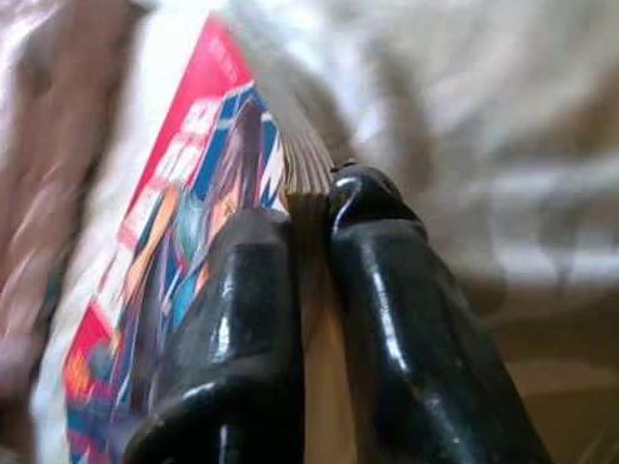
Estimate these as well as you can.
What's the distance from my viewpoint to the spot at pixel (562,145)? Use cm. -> about 12.5 centimeters
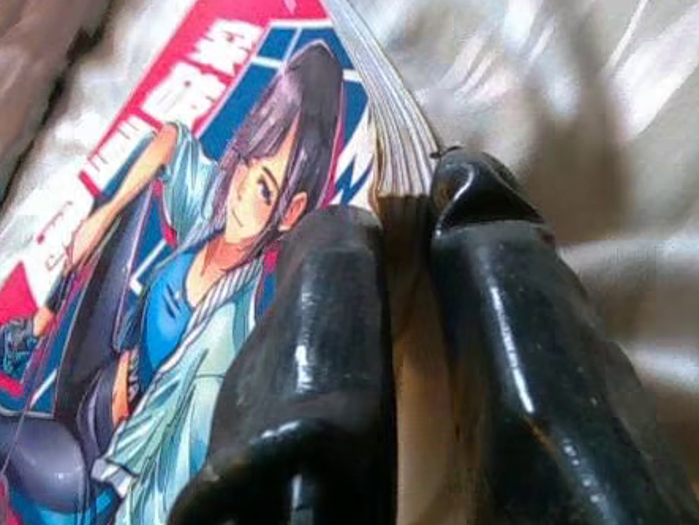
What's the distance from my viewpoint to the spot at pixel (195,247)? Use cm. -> about 16.3 centimeters
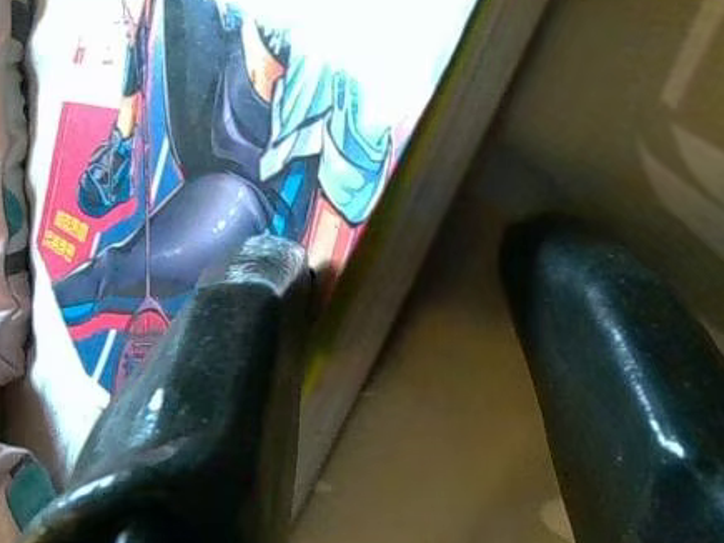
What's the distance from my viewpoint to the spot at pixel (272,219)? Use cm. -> about 11.6 centimeters
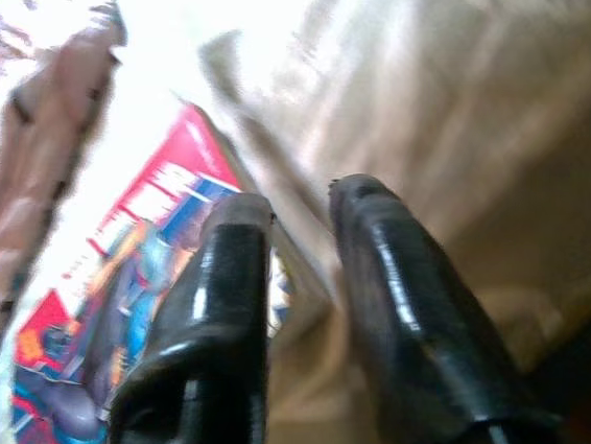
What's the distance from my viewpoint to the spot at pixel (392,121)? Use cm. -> about 16.2 centimeters
